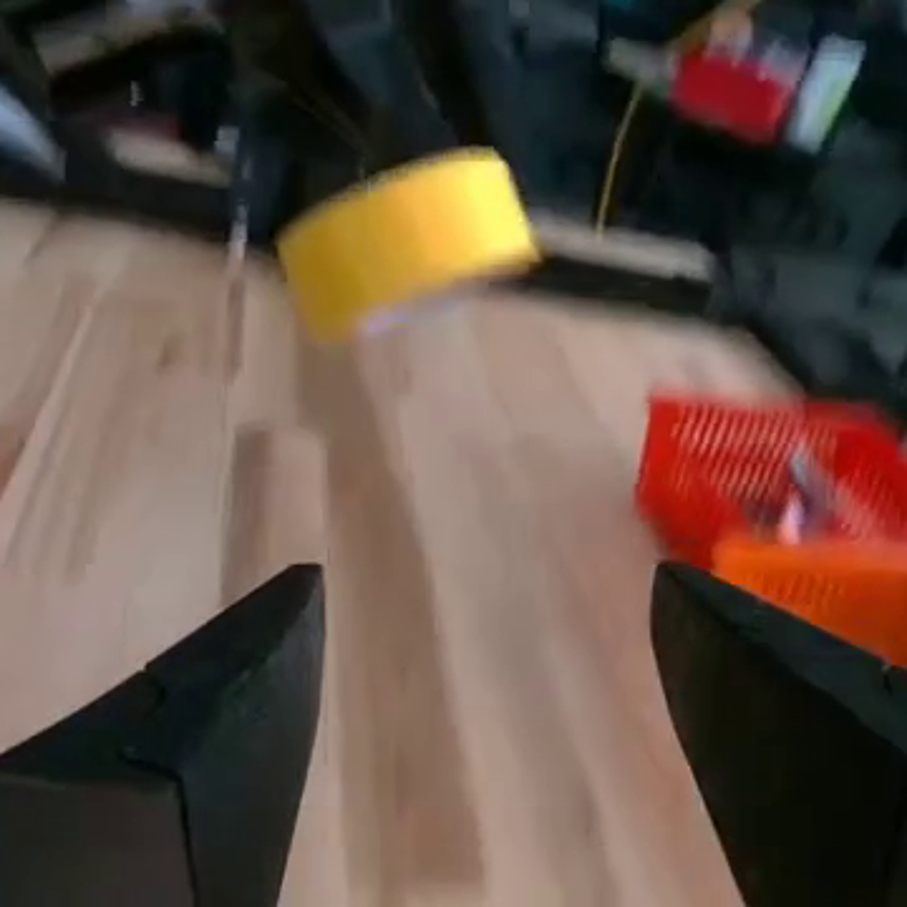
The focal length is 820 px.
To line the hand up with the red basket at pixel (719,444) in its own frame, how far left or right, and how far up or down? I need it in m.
The alignment correction needed for the red basket at pixel (719,444) in the gripper frame is 0.148 m right and 0.095 m down.
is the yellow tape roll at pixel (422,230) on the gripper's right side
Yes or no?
No
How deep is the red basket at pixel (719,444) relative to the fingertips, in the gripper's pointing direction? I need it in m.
Close to 0.321 m.
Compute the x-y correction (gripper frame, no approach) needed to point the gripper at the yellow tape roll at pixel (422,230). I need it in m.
The gripper should go 0.011 m left and 0.038 m up.
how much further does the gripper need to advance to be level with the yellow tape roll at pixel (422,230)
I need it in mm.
99 mm more.
